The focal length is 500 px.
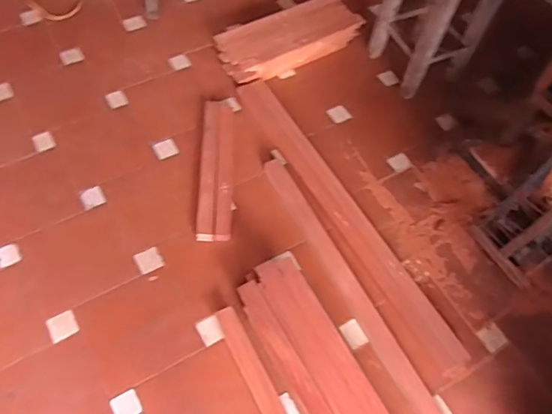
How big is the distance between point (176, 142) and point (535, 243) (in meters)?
1.27

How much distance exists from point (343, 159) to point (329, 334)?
2.372 ft

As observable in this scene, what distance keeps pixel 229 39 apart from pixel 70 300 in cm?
116.7

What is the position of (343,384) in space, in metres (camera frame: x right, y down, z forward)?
(0.177, 0.461, 1.291)

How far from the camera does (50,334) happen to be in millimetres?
1410

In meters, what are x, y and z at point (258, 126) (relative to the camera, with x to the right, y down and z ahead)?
(-0.066, -0.304, 1.873)

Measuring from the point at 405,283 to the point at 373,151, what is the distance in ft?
1.76

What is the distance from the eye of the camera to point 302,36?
200.3 cm

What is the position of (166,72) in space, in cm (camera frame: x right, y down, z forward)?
(-44.3, -54.3, 200.3)

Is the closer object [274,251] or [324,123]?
[274,251]

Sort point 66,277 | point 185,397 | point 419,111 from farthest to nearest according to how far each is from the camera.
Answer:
point 419,111 > point 66,277 > point 185,397

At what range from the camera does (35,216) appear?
159.0 cm

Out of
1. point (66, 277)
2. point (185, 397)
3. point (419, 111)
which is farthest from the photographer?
point (419, 111)

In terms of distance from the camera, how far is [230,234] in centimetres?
162.2

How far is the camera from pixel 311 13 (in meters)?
2.06

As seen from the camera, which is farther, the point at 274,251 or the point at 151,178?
the point at 151,178

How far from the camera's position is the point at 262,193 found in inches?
67.44

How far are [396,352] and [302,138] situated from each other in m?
0.84

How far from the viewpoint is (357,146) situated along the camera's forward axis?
1.85 m

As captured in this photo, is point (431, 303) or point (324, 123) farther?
point (324, 123)

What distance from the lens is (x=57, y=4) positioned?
217.7cm

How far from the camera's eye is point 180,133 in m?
1.83

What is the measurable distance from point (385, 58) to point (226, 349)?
133.8 centimetres
